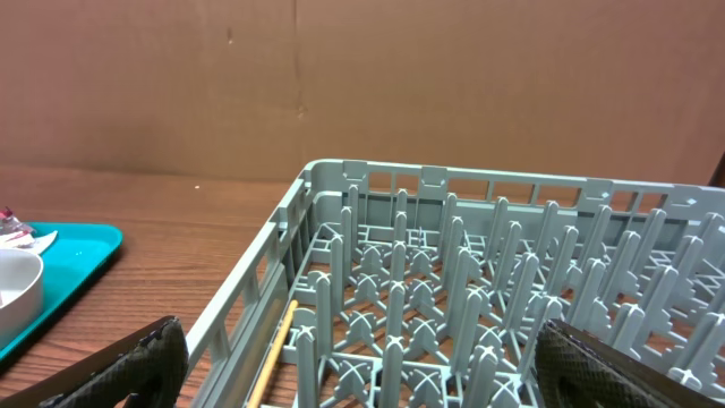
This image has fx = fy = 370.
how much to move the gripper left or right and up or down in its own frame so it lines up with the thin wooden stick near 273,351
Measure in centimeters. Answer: 6.7 cm left, 15.2 cm down
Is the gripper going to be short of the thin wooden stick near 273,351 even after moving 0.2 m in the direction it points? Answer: no
